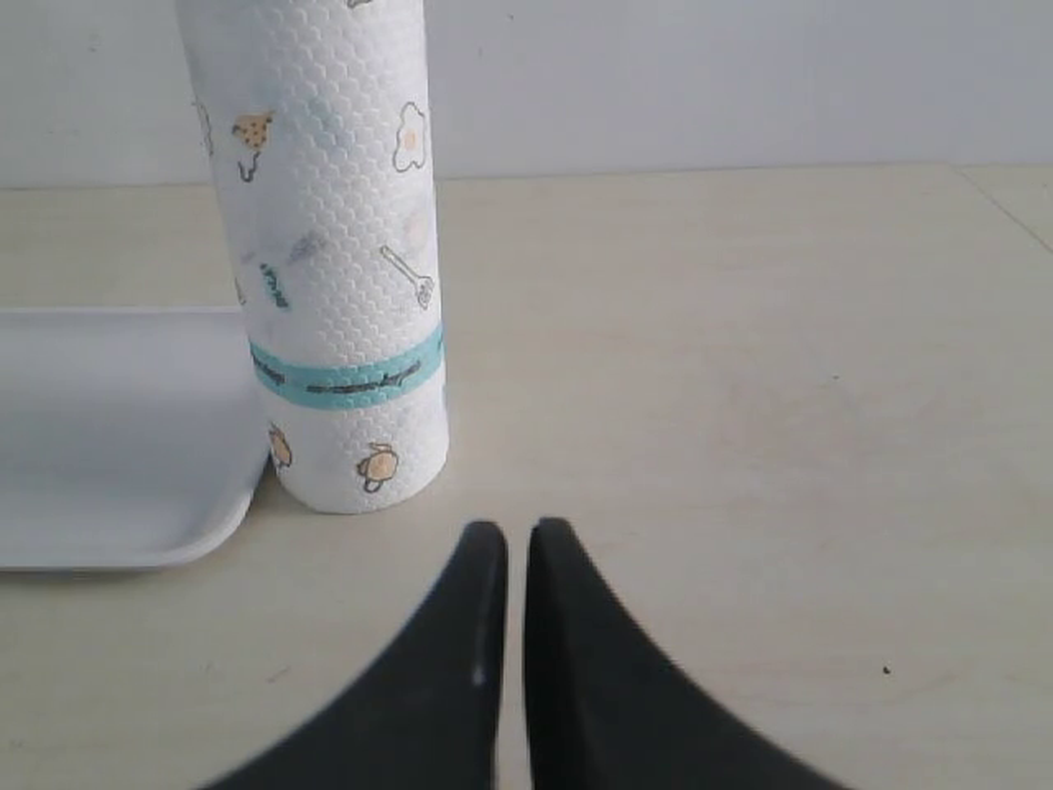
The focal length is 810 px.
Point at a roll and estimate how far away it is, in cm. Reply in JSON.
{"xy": [331, 247], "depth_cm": 29.5}
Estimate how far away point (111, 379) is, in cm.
45.6
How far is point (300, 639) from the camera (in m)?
0.315
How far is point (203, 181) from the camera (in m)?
0.685
